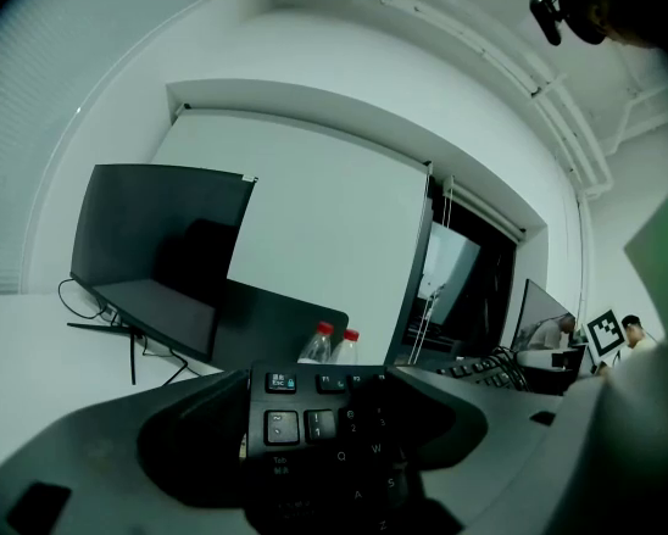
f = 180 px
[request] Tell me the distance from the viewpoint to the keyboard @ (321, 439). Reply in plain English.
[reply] Roughly 6.7 centimeters from the viewpoint.
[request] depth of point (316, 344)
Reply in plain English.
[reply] It's about 35.2 centimeters away.
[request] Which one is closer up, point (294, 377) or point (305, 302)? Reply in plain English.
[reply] Point (294, 377) is nearer.
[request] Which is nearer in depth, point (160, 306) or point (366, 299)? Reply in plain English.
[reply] That's point (160, 306).
